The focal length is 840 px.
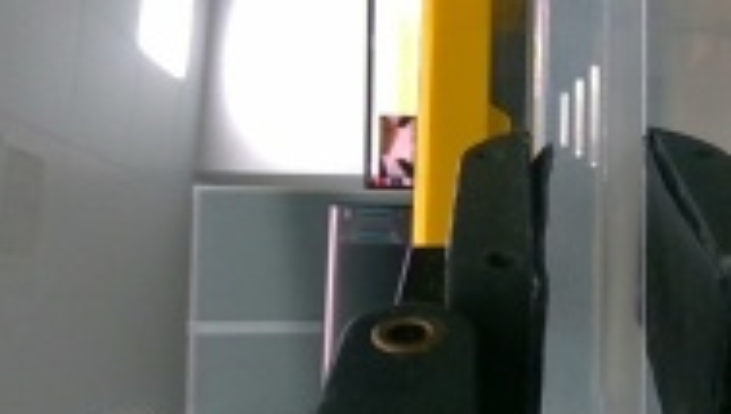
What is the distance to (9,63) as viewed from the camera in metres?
2.845

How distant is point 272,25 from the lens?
3.899 m

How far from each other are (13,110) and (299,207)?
1.286 meters

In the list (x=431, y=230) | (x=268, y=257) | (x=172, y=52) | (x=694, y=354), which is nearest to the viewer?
(x=694, y=354)

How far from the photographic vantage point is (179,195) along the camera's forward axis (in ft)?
12.308

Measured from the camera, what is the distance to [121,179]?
11.060 feet

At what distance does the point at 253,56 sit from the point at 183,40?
0.303 metres

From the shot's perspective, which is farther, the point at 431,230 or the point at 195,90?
the point at 195,90

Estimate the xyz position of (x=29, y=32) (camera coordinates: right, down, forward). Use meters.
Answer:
(-1.083, -0.576, 2.919)

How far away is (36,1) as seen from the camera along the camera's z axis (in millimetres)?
2960

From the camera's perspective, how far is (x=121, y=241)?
336.3 cm

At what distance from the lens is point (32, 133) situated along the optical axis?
2.937m

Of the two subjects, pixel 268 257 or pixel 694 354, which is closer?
pixel 694 354

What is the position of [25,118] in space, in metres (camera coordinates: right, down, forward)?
(-1.080, -0.294, 2.900)

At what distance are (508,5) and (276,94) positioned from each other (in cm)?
370.2

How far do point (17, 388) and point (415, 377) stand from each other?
3.022 meters

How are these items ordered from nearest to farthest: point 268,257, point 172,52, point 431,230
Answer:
point 431,230 → point 268,257 → point 172,52

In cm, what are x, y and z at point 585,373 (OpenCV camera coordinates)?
(2.3, 1.7, 8.5)

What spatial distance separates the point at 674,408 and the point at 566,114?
32 millimetres

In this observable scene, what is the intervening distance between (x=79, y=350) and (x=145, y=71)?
3.665 ft

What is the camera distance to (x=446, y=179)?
0.659ft

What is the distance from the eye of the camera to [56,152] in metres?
3.040
